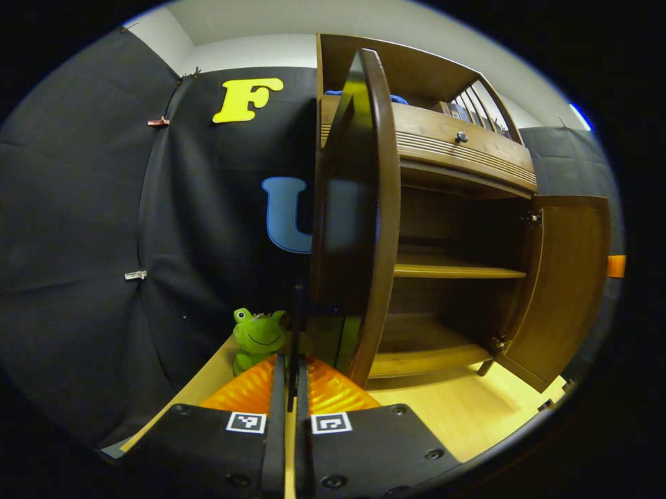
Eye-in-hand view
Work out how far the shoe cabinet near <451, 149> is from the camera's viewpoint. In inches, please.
Around 14.3 inches

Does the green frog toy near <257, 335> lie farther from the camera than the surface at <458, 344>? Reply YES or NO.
NO

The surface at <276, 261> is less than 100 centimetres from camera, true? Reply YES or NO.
YES

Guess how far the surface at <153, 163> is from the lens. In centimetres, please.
Around 60.5 centimetres

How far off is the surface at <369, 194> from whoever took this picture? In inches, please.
Around 4.2 inches

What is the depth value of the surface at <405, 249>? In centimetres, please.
Around 70.0 centimetres

